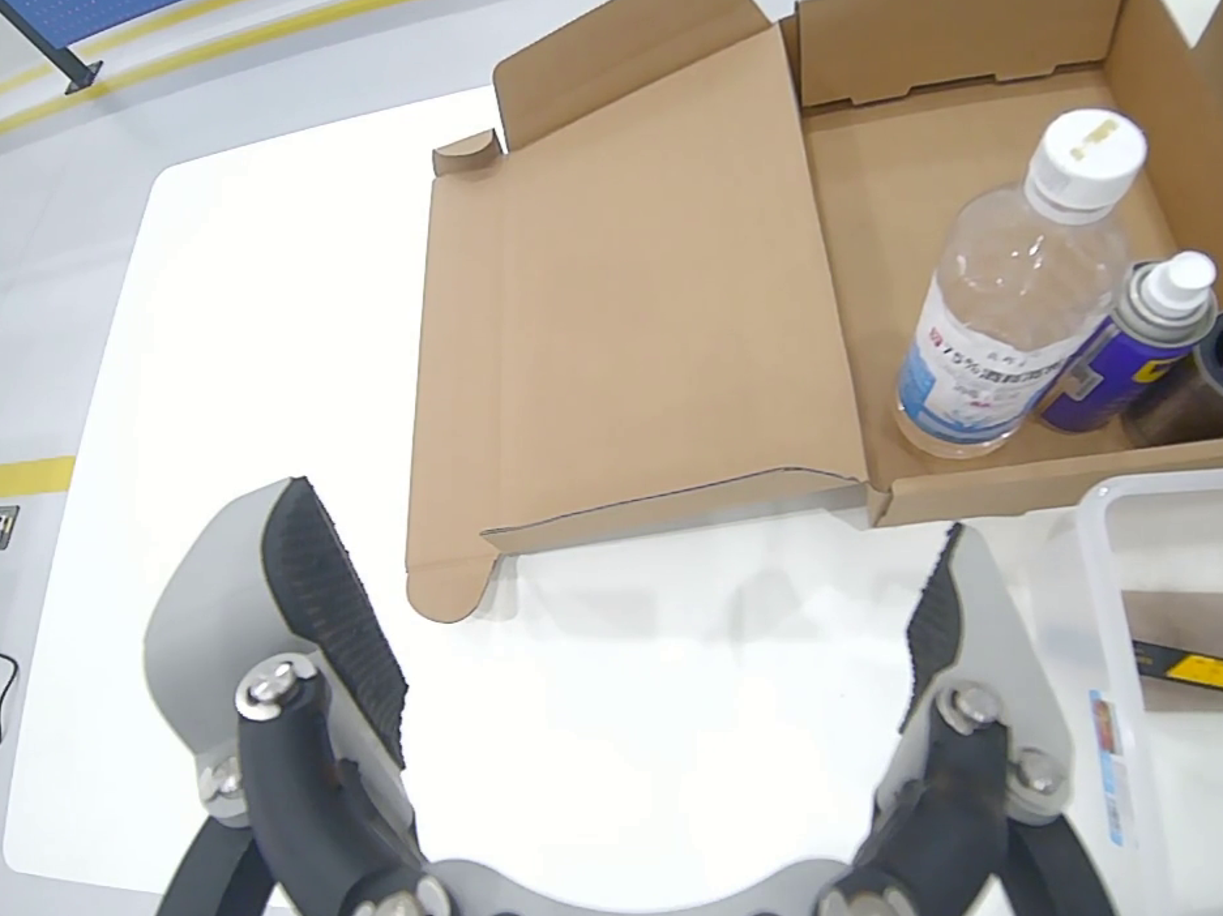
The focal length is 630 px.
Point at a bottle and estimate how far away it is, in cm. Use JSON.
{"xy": [1035, 257], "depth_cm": 21.2}
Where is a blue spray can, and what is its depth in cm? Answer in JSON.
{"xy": [1163, 305], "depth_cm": 24.4}
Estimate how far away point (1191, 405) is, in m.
0.28
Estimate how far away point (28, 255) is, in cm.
177.6
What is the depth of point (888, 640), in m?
0.33
